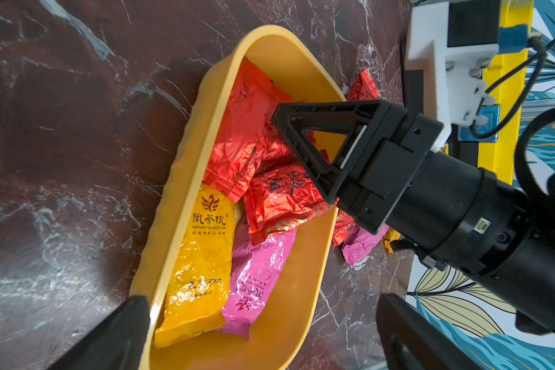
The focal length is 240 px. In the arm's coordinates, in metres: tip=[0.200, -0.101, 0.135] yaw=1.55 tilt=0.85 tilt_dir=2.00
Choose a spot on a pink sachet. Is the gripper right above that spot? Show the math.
Pink sachet: pixel (256, 262)
Spot straight below the gripper: (162, 235)
Offset right in the picture ≈ 0.081 m
Offset up in the picture ≈ -0.046 m
Picture right, in the arm's axes = (cos(yaw), sin(yaw)) = (cos(1.55), sin(1.55)) = (0.021, 1.000)
Picture up, in the arm's axes = (-sin(yaw), cos(yaw)) = (-1.000, 0.021)
Move = offset right × picture right + offset up × picture up = 0.081 × (0.021, 1.000) + (-0.046) × (-1.000, 0.021) = (0.048, 0.080) m
Target = tip + move = (0.200, -0.101) + (0.048, 0.080) = (0.248, -0.021) m
Distance to move = √(0.048² + 0.080²) = 0.093 m
Lined up (within 0.02 m)? 0.093 ≥ 0.02, so no
